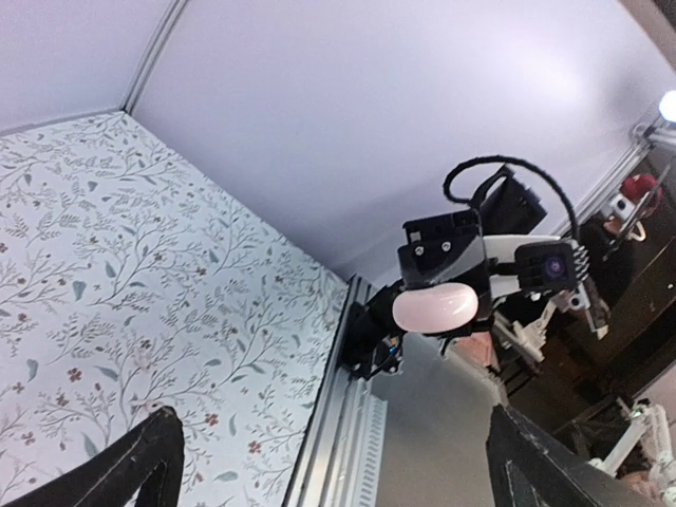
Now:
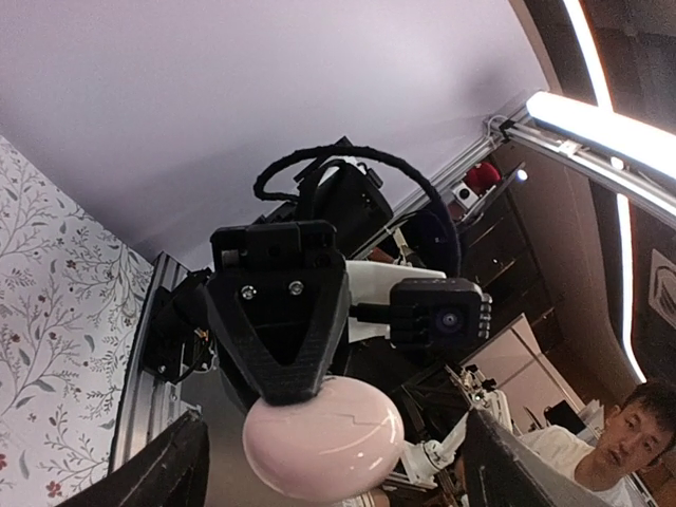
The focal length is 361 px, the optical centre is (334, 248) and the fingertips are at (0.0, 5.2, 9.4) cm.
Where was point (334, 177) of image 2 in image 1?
[500, 188]
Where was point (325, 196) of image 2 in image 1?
[496, 202]
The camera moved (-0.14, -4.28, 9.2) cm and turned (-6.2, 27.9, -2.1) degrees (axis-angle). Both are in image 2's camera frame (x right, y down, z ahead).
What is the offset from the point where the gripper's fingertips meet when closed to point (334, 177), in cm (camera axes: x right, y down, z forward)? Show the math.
Match in image 1: (500, 188)
Lens distortion: too large to triangulate
Depth by eye ~ 25.5 cm
Right of the camera = (x - centre x) * depth / focal length = (334 - 334) * 25.5 / 361 = 0.0 cm
Down from the camera = (y - centre y) * depth / focal length = (177 - 248) * 25.5 / 361 = -5.0 cm
Offset = (right, down, depth) - fingertips = (0.0, -5.0, 25.5) - (0.0, 5.2, 9.4) = (0.0, -10.2, 16.1) cm
If I closed now, would that point be between the fingertips? no
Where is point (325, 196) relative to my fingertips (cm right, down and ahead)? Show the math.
Match in image 1: (496, 202)
Lens distortion: too large to triangulate
Depth by eye ~ 25.2 cm
Right of the camera = (x - centre x) * depth / focal length = (325 - 334) * 25.2 / 361 = -0.6 cm
Down from the camera = (y - centre y) * depth / focal length = (196 - 248) * 25.2 / 361 = -3.6 cm
Offset = (right, down, depth) - fingertips = (-0.6, -3.6, 25.2) - (0.0, 5.2, 9.4) = (-0.6, -8.8, 15.8) cm
If I closed now, would that point be between the fingertips? no
